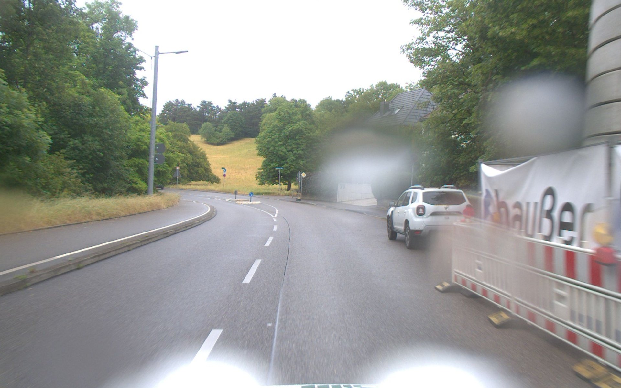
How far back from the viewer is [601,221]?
465cm

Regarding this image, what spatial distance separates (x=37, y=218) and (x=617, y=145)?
15241 mm

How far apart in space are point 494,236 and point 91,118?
25.2 metres

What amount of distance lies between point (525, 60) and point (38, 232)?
1342 cm

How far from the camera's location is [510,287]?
6.50 m

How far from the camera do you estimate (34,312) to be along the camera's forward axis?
649cm

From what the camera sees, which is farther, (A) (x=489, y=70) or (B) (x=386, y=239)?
(B) (x=386, y=239)

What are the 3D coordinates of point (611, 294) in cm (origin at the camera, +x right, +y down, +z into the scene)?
(251, 83, 442)

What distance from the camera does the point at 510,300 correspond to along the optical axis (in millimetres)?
6490

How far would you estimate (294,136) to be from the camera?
79.0m

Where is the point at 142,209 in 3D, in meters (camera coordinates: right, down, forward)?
(-8.61, 0.88, 25.94)

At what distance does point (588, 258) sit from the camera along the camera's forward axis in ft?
15.7

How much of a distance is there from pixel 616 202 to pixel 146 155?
33723 mm

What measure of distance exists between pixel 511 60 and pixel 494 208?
7.58 meters

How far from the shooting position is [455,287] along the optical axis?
8.18 meters

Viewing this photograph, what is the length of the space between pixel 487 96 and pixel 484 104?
0.75ft

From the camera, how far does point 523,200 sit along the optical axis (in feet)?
21.0

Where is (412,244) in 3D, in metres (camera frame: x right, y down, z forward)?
(2.63, 1.41, 14.25)

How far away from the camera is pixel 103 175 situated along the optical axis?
27224 millimetres

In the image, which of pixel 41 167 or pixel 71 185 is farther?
pixel 71 185

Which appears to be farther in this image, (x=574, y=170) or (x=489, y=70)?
(x=489, y=70)

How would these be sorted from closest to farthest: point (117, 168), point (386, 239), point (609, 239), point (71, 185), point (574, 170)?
point (609, 239) → point (574, 170) → point (386, 239) → point (71, 185) → point (117, 168)

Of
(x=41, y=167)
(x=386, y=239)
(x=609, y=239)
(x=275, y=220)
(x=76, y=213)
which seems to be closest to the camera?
(x=609, y=239)
